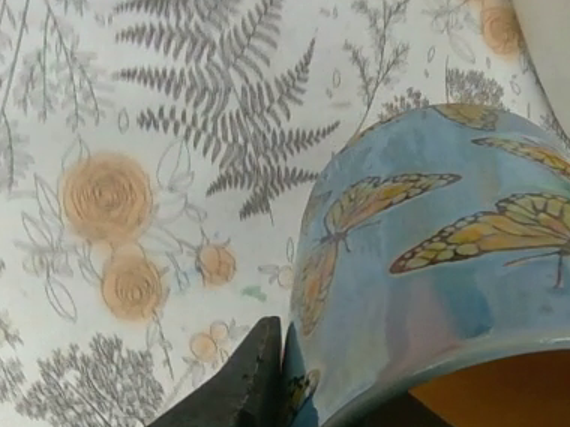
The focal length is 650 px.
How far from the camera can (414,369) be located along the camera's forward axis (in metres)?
0.083

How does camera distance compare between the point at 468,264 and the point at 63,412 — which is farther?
the point at 63,412

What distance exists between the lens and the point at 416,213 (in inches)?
4.60

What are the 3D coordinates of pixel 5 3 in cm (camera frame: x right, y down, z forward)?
(-12.0, -9.0, 28.6)

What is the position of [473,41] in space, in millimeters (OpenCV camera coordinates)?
(106, -96, 365)

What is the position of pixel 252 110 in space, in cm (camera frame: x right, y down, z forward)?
(-1.5, -5.0, 31.8)

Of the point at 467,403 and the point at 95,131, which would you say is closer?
the point at 467,403

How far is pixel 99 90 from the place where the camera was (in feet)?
0.970

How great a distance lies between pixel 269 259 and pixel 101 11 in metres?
0.137

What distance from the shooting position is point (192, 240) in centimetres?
30.3

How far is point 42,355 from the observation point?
0.277 m

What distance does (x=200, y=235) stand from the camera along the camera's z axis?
0.304 meters

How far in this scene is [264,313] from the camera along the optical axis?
31.1 centimetres

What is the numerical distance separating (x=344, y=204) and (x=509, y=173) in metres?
0.035

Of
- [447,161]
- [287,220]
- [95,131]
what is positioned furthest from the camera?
[287,220]

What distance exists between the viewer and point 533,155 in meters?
0.137

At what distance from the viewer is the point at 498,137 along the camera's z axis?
14.4cm

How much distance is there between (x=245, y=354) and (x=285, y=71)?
0.231 m

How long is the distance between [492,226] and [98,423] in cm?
22.9

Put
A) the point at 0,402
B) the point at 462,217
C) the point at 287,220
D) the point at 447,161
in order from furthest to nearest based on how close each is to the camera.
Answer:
1. the point at 287,220
2. the point at 0,402
3. the point at 447,161
4. the point at 462,217

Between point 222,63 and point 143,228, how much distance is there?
8.8cm

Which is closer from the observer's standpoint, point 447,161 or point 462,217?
point 462,217
